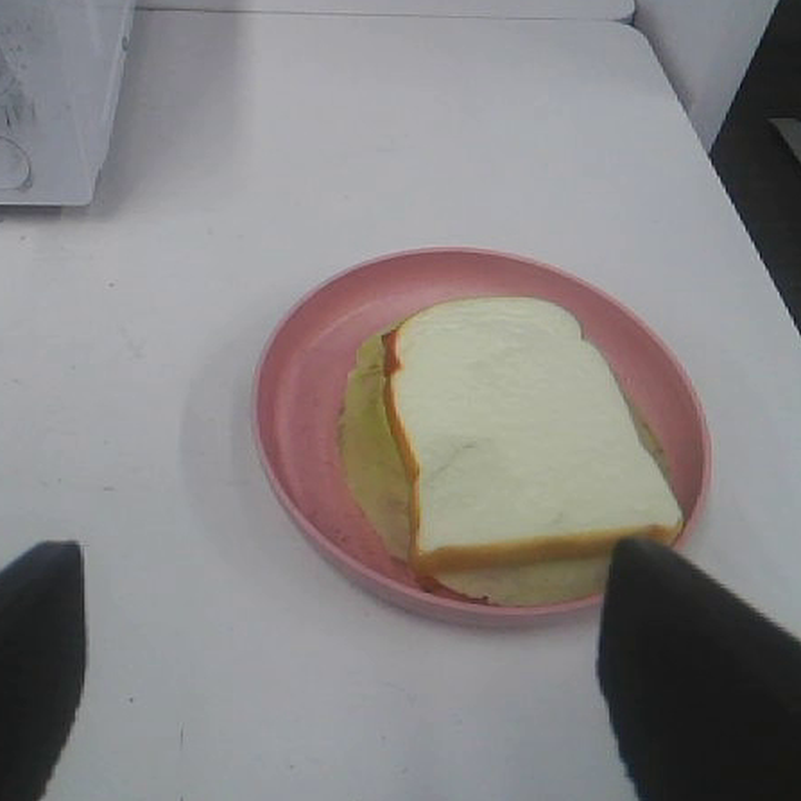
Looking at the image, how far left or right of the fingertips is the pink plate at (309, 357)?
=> left 13 mm
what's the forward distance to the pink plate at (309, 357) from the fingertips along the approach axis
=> 323 mm
